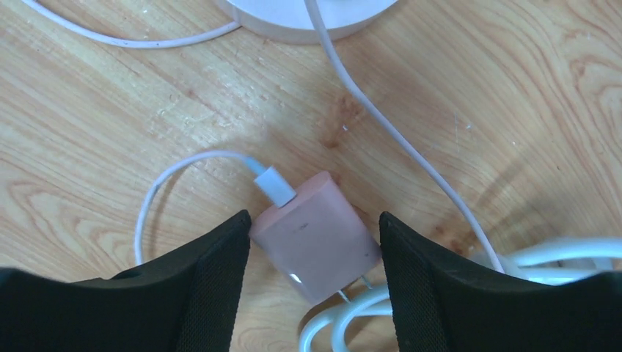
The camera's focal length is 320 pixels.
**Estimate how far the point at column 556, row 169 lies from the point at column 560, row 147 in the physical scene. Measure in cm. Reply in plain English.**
Taking depth into account, the point at column 560, row 147 and the point at column 556, row 169 are 1.1 centimeters apart.

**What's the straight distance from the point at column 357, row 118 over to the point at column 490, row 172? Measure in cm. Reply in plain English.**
The vector from the point at column 357, row 118 to the point at column 490, row 172 has a length of 7.2 centimeters.

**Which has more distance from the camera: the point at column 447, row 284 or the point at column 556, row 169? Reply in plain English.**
Of the point at column 556, row 169 and the point at column 447, row 284, the camera is farther from the point at column 556, row 169.

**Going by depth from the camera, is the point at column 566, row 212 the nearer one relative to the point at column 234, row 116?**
No

